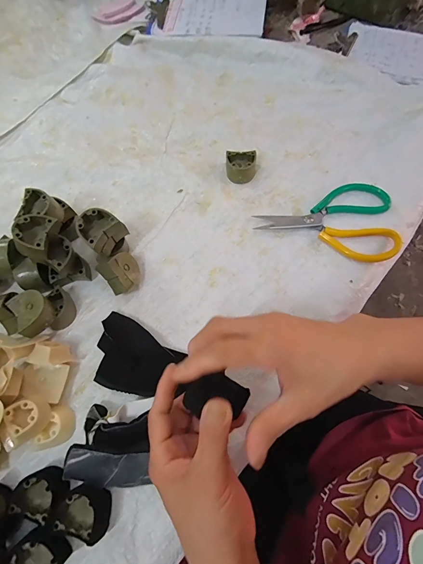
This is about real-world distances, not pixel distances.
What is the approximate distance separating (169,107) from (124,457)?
531 mm

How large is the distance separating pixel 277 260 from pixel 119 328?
222mm

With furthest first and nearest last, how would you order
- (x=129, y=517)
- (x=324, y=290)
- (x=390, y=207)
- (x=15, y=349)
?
1. (x=390, y=207)
2. (x=324, y=290)
3. (x=15, y=349)
4. (x=129, y=517)

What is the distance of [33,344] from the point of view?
13.60 inches

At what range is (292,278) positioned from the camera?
397 mm

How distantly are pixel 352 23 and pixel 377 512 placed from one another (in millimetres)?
772

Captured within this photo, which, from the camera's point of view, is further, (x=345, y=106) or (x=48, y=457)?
(x=345, y=106)

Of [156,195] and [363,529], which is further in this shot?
[156,195]

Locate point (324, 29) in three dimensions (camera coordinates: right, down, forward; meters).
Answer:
(0.220, -0.490, 0.587)

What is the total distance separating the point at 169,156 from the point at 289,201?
20.0 centimetres

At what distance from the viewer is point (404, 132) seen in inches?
18.79

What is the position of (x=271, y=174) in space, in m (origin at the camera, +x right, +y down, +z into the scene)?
(0.090, -0.162, 0.454)

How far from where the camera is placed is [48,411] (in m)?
0.331

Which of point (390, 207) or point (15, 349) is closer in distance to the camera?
point (15, 349)

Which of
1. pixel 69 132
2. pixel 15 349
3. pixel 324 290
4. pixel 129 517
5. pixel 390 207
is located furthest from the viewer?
pixel 69 132

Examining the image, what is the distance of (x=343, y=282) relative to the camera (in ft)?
1.286

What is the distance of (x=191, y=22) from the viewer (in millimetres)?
570

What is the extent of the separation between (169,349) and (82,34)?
0.666 meters

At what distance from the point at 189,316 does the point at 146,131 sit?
33.2 centimetres

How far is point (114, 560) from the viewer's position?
0.958 ft

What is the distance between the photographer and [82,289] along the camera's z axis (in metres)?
0.404

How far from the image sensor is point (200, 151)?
486mm

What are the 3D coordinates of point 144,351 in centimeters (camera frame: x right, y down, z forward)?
(-8.0, 8.2, 35.9)
